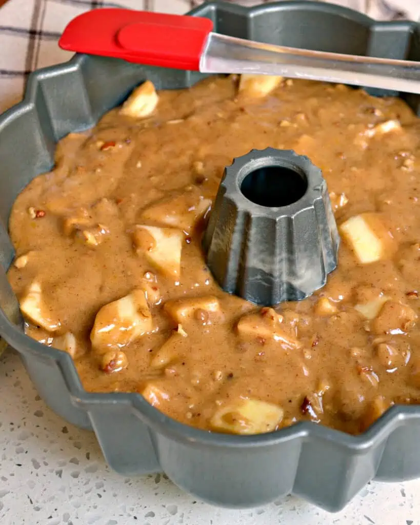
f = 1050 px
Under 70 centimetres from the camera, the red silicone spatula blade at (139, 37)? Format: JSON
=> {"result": true}
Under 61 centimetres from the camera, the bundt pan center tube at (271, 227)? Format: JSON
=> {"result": true}
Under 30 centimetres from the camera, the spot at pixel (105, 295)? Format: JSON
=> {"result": false}
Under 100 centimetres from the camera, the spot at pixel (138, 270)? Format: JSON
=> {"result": true}
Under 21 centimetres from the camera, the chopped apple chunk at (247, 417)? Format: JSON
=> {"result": false}
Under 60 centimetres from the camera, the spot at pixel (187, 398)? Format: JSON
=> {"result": true}
